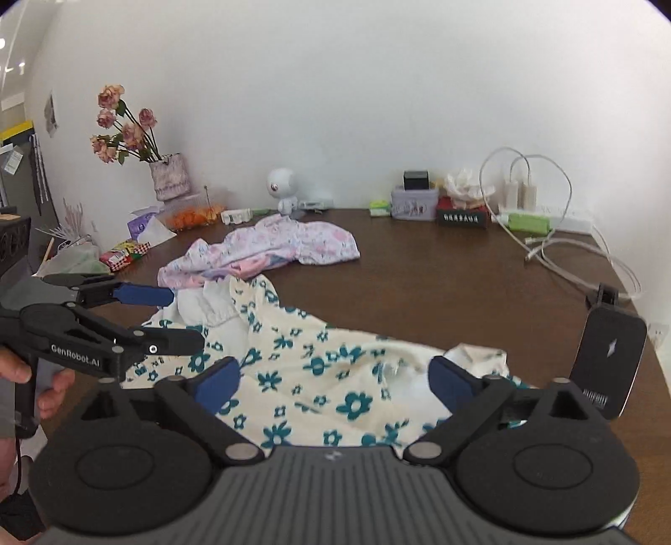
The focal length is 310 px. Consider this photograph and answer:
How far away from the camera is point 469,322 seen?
13.74 inches

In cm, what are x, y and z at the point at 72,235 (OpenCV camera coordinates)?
(-216.9, -40.1, 189.0)

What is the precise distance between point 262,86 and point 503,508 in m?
0.93

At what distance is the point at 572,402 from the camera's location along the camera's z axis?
0.210 feet

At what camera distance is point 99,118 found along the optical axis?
694 millimetres

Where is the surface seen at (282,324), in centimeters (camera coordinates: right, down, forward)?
(-6.2, 4.8, 37.0)

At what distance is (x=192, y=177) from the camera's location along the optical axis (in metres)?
1.01

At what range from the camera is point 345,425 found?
22.9 centimetres

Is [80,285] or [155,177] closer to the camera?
[80,285]

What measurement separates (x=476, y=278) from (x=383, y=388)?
0.25 meters

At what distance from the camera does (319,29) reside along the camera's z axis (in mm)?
576

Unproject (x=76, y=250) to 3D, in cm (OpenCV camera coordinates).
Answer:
(-72.8, -9.5, 65.7)

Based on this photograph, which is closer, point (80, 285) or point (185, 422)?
point (185, 422)

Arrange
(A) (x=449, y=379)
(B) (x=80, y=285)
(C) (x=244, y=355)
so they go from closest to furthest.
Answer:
1. (A) (x=449, y=379)
2. (B) (x=80, y=285)
3. (C) (x=244, y=355)

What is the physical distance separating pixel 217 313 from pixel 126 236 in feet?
5.08

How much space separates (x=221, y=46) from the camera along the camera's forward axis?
27.20 inches

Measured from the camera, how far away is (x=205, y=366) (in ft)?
1.03

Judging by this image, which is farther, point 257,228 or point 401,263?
point 257,228

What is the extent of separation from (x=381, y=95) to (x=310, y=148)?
23.6 centimetres

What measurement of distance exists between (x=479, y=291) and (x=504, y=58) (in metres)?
0.50

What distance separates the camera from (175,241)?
818 millimetres

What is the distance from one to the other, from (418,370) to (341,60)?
0.69 meters

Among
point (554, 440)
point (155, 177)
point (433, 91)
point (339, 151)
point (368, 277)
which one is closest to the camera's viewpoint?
point (554, 440)
